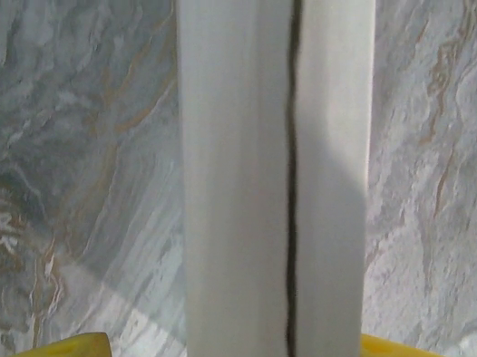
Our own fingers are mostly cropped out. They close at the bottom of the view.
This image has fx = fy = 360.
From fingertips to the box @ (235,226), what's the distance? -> Around 4.9 cm
